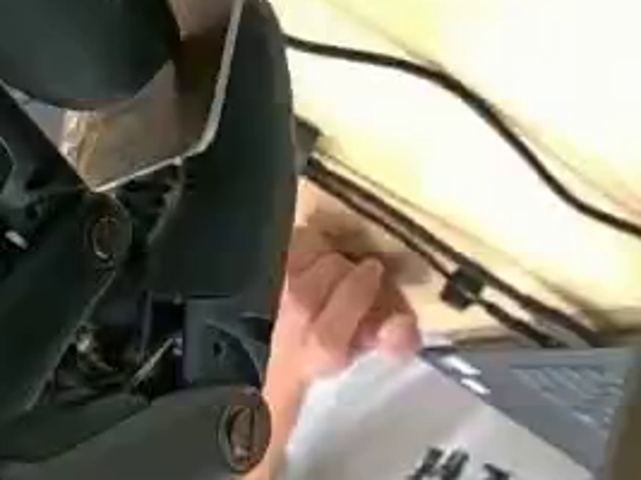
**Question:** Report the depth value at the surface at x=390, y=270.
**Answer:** About 57.1 cm.

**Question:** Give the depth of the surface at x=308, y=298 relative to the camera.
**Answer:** About 55.9 cm.

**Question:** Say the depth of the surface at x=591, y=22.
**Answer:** About 29.8 cm.

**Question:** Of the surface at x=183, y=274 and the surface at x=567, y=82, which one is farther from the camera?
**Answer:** The surface at x=567, y=82.

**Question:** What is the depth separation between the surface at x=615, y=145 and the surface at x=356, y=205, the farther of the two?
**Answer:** About 17.3 cm.

